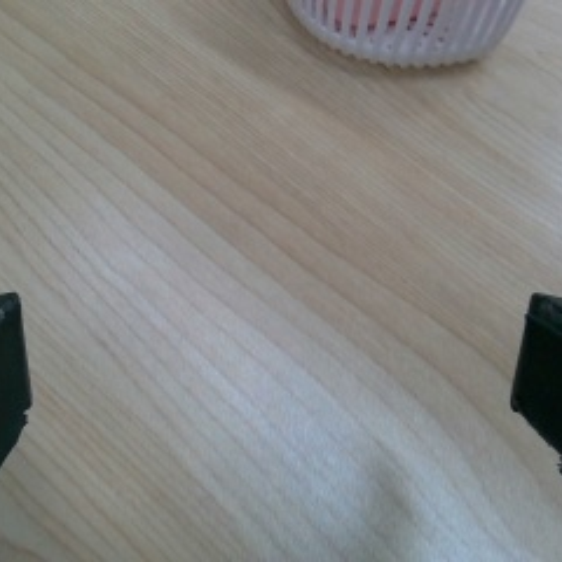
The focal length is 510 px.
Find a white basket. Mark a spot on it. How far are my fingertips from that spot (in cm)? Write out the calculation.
Where the fingertips would meet: pixel (264, 310), depth ≈ 11.2 cm
White basket: pixel (392, 31), depth ≈ 20.0 cm
Forward = object depth − fingertip depth = 20.0 − 11.2 = 8.8 cm
Right of the fingertips ≈ 5.8 cm
Down from the fingertips ≈ -10.5 cm
Total distance = √(forward² + right² + down²) = √(8.8² + 5.8² + (-10.5)²) = 14.9 cm
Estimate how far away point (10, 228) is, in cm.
18.0
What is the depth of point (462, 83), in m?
0.214
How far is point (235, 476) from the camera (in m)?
0.135
